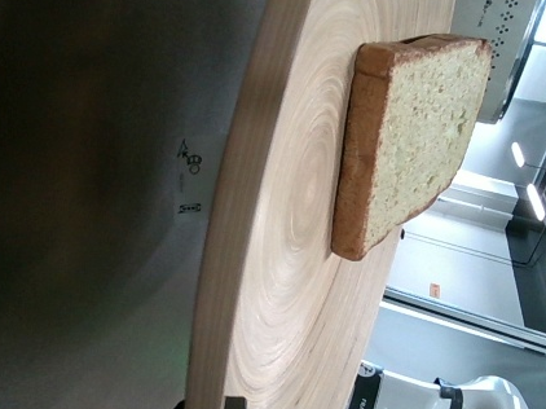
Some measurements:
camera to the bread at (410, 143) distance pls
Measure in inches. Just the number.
7.8
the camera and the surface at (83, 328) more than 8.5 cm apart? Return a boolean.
true
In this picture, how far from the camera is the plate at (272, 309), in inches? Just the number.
6.8
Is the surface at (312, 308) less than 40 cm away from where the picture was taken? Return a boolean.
true
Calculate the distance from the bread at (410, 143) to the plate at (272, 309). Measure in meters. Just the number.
0.084
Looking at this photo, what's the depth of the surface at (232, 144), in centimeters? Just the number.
10.5
